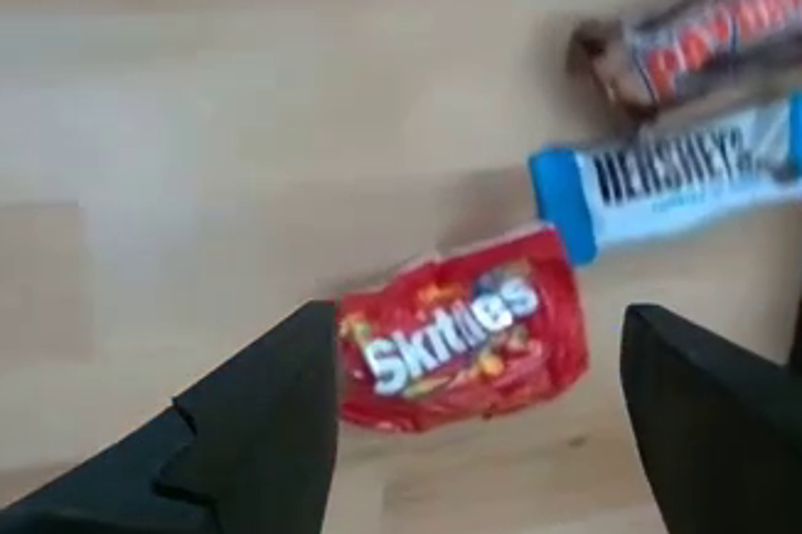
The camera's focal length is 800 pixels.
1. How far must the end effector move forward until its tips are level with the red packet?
approx. 9.6 cm
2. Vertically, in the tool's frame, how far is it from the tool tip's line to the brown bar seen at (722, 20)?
up by 2.8 cm
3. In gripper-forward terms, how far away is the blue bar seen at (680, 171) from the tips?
approx. 12.5 cm
